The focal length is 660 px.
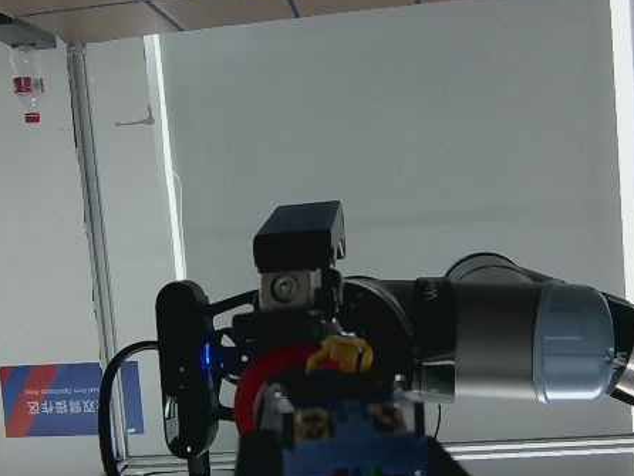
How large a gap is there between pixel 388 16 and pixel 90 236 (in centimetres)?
145.5

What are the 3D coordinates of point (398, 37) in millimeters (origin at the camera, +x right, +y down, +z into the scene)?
(286, -703, 2325)

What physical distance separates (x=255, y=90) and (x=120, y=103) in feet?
1.644

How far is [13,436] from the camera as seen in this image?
250.4 cm

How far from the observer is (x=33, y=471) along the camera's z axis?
2.508 meters

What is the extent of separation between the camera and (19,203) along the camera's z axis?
7.977 ft

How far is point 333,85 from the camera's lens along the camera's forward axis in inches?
92.90

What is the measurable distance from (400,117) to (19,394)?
1767 mm

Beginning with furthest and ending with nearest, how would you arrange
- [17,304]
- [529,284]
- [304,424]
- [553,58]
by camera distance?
1. [17,304]
2. [553,58]
3. [529,284]
4. [304,424]

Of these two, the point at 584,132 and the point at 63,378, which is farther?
the point at 63,378

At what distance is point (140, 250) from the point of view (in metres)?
2.456

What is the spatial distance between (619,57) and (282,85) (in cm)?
115.3

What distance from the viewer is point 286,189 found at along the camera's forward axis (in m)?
2.413

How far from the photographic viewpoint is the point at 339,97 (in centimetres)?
236.2

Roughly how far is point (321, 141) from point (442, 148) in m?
0.428

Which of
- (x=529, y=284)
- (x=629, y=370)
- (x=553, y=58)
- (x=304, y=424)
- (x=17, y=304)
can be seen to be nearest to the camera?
(x=304, y=424)

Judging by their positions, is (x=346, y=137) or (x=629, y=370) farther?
(x=346, y=137)

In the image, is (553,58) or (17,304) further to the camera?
(17,304)

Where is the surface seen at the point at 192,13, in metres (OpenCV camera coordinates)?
(-0.226, -0.408, 1.191)

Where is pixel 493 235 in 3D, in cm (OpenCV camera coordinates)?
(62.4, -1.0, 235.8)

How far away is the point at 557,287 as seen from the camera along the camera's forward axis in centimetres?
47.8

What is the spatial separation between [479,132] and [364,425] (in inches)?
90.29

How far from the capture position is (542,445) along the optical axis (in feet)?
4.530
